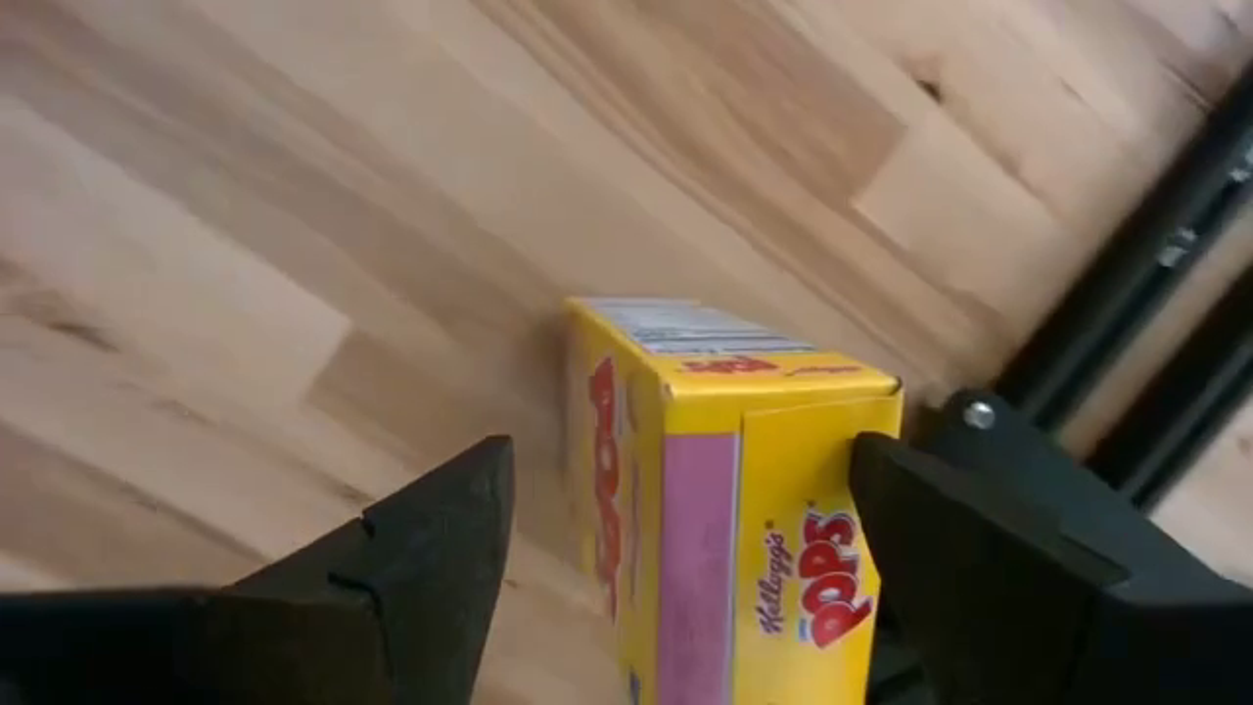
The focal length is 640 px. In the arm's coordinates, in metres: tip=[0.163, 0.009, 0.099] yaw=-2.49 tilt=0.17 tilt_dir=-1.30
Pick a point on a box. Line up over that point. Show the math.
Box: at (719, 412)
Where the gripper would land: (697, 462)
Offset right in the image ≈ 0.003 m
Offset up in the image ≈ 0.010 m
Image right, in the arm's axes = (cos(yaw), sin(yaw)) = (cos(-2.49), sin(-2.49)) = (-0.795, -0.606)
Image up, in the arm's axes = (-sin(yaw), cos(yaw)) = (0.606, -0.795)
Move = offset right × image right + offset up × image up = 0.003 × (-0.795, -0.606) + 0.010 × (0.606, -0.795) = (0.004, -0.010) m
Target = tip + move = (0.163, 0.009) + (0.004, -0.010) = (0.167, -0.001) m
Distance to move = √(0.004² + (-0.010)²) = 0.011 m
Already lined up (within 0.02 m)? 0.011 < 0.02, so yes
